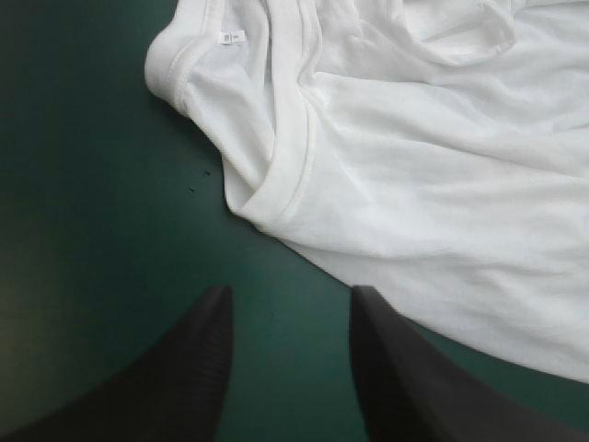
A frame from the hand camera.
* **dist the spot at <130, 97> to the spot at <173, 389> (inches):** 8.4
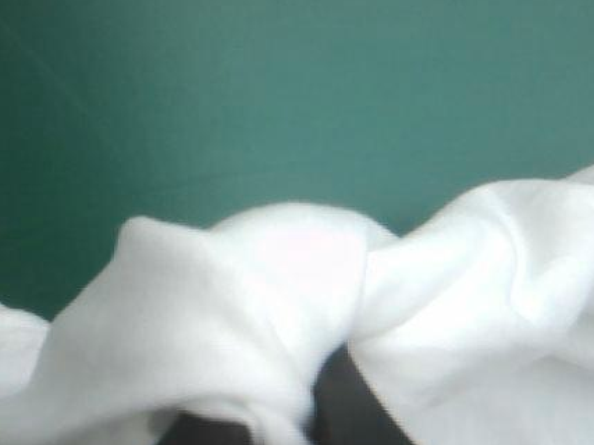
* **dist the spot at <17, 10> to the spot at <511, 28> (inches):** 7.3
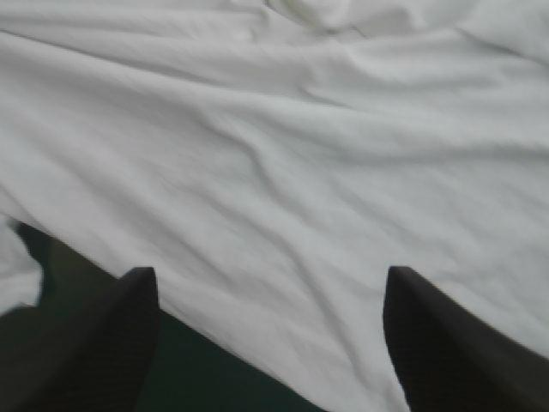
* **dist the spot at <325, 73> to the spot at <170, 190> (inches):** 4.3
